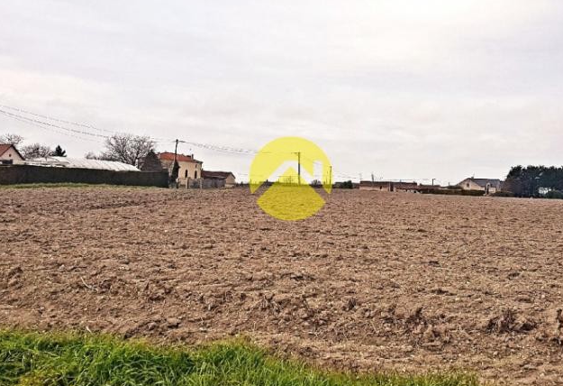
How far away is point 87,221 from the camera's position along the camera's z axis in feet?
58.2

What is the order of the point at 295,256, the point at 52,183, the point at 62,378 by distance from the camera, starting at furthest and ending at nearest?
the point at 52,183
the point at 295,256
the point at 62,378

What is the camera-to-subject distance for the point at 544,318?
7187 mm

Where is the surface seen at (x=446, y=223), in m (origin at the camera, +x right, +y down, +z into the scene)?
(6.23, 1.14, 21.93)

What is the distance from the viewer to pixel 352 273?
9909mm

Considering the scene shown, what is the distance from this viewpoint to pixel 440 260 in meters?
11.7

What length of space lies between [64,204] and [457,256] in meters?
17.9

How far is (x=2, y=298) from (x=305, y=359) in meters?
4.59

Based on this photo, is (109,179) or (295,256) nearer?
(295,256)

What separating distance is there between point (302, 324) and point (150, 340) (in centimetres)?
183

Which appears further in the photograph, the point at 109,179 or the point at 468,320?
the point at 109,179

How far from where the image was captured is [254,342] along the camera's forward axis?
6.13 m

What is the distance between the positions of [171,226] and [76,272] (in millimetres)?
7602

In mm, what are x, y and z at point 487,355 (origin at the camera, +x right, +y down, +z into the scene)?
(2189, 1724, 6189)

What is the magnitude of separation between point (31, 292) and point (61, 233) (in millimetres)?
6473

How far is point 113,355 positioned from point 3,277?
4.87 meters

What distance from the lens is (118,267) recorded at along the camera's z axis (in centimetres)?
965

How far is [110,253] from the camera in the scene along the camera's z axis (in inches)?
435

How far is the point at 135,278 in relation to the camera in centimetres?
884

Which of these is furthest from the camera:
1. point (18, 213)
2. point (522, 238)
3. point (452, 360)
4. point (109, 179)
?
point (109, 179)

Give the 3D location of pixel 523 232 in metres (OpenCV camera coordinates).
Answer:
(7.87, 1.27, 18.83)

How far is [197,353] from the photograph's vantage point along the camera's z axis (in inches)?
202

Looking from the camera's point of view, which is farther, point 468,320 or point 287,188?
point 287,188
